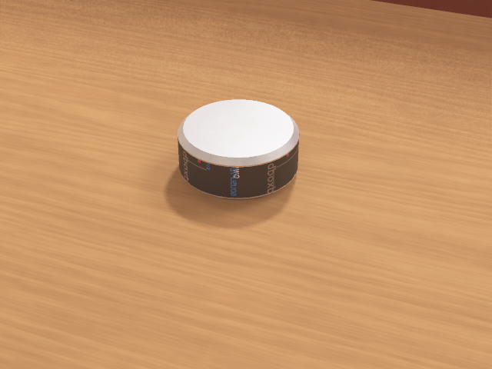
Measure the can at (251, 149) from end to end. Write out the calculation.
True span ~ 8.1 cm
Edge pixels: (178, 149), (297, 149)
Span in the image = 297 - 178 = 119 px
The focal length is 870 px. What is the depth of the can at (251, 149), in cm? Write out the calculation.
Distance = focal length * true span / span in the image = 870 * 8.1 / 119 = 59.2 cm
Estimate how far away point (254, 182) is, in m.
0.581
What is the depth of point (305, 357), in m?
0.475
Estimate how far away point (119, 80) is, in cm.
73.2
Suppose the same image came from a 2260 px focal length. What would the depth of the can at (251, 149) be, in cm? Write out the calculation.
Distance = focal length * true span / span in the image = 2260 * 8.1 / 119 = 153.8 cm
